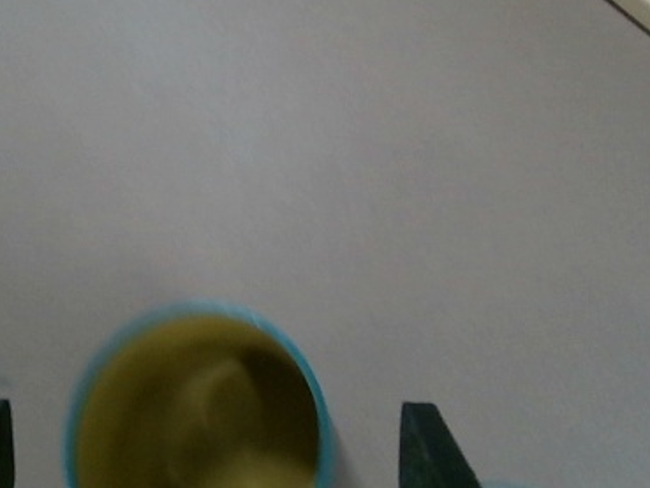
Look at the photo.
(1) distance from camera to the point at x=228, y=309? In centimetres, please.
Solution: Maybe 31.0 centimetres.
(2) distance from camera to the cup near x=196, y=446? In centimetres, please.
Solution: Maybe 29.6 centimetres.
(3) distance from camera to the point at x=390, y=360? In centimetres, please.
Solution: Maybe 30.5 centimetres.
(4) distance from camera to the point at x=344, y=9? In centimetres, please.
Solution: Maybe 36.3 centimetres.
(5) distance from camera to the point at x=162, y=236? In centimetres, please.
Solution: Maybe 32.8 centimetres.
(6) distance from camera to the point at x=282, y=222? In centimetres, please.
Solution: Maybe 32.7 centimetres.
